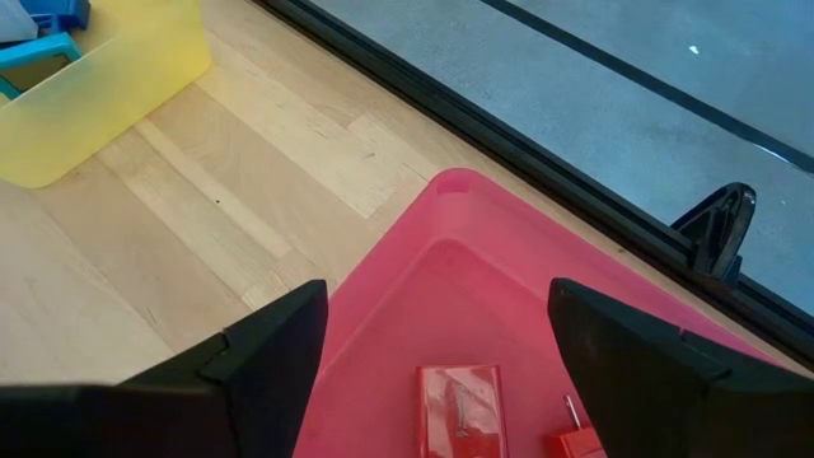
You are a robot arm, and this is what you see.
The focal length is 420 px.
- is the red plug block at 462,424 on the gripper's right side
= Yes
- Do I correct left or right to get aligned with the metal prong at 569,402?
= right
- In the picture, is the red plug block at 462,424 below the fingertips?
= Yes
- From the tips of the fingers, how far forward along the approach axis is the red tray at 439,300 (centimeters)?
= 13.6
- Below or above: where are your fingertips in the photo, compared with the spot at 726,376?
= Above
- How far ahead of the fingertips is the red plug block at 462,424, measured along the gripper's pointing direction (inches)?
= 2.5
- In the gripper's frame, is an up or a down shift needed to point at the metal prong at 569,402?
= down
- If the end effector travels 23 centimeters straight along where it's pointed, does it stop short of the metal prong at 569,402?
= No
